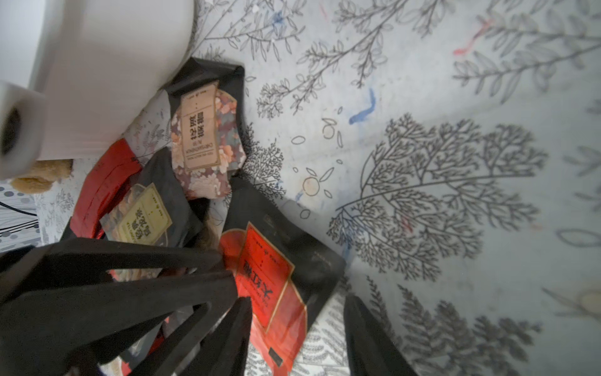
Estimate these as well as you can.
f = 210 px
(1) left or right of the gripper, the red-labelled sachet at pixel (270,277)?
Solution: left
